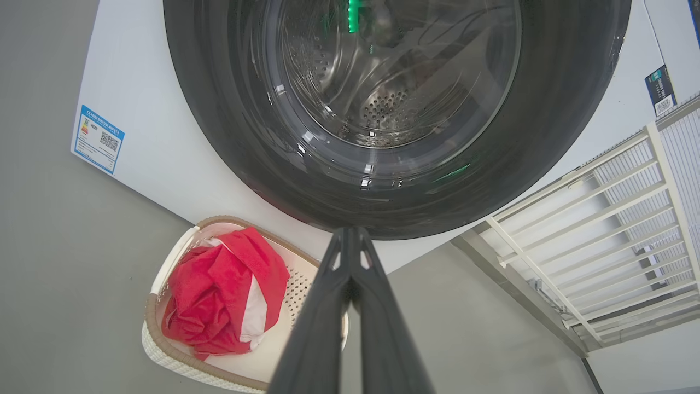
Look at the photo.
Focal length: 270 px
Question: Figure out whether the surface at (176, 51) or the surface at (199, 325) is nearer the camera.
Answer: the surface at (176, 51)

Question: Figure out whether the surface at (501, 280) or the surface at (256, 342) is nearer the camera.
Answer: the surface at (256, 342)

Question: Figure out whether the surface at (57, 208) or the surface at (519, 229) is nearer the camera.
Answer: the surface at (57, 208)

Question: Work out how far the surface at (263, 184) is from the camera's viewpoint.
Answer: 401 mm

Question: distance from the surface at (256, 342) to the surface at (263, 184)?
Answer: 280 mm

